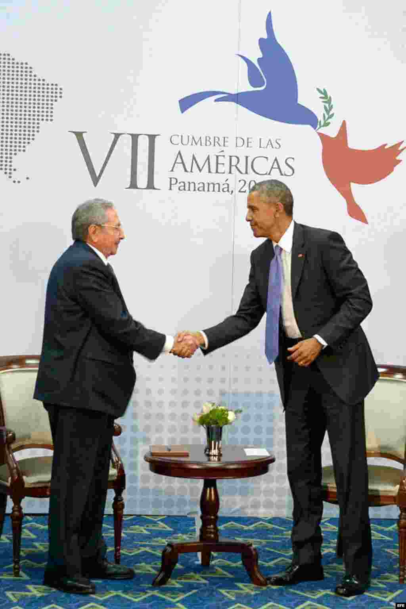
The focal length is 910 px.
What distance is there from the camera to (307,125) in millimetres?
5934

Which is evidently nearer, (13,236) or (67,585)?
(67,585)

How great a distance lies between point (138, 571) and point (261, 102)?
10.1ft

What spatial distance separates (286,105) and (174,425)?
7.28 ft

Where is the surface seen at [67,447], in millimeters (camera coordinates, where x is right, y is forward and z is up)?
(-623, 4164, -656)

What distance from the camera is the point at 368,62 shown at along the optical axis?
5.96 meters

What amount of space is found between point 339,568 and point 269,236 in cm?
173

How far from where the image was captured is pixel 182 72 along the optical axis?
588 cm

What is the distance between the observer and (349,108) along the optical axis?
5957 millimetres

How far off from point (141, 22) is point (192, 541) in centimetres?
330

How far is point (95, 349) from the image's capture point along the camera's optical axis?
418 centimetres

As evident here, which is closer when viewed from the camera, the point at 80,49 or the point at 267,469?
the point at 267,469

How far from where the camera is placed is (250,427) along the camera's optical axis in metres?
5.99

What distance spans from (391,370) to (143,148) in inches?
83.3

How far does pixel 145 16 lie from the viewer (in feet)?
19.2

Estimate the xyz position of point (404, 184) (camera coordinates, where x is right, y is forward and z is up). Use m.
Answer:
(1.33, 6.00, 0.79)

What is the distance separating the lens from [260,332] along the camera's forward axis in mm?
5930

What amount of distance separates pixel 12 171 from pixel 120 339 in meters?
2.02

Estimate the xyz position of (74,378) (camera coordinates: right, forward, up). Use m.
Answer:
(-0.59, 4.14, -0.34)

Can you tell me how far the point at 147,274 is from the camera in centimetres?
590

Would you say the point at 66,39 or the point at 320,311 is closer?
the point at 320,311
